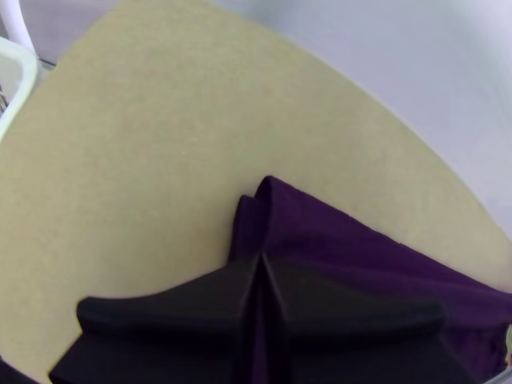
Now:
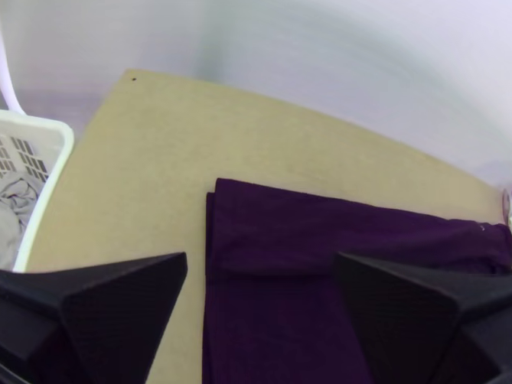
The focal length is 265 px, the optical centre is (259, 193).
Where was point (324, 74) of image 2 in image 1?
[413, 71]
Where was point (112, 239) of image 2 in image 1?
[61, 283]
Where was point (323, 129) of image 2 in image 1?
[402, 149]
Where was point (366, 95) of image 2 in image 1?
[447, 113]
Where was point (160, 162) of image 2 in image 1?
[159, 153]
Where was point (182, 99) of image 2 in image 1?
[220, 44]
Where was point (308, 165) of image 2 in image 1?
[378, 203]
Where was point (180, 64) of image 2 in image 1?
out of view
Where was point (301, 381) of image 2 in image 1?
out of view
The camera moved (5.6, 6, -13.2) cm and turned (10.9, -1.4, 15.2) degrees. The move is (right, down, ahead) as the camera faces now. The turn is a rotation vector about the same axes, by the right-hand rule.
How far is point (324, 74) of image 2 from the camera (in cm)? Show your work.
Same point in image 1: (413, 71)
Lens distortion: too large to triangulate
Estimated depth ≈ 45.2 cm
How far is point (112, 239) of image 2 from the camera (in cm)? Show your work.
Same point in image 1: (61, 283)
Lens distortion: too large to triangulate
Estimated depth ≈ 24.3 cm
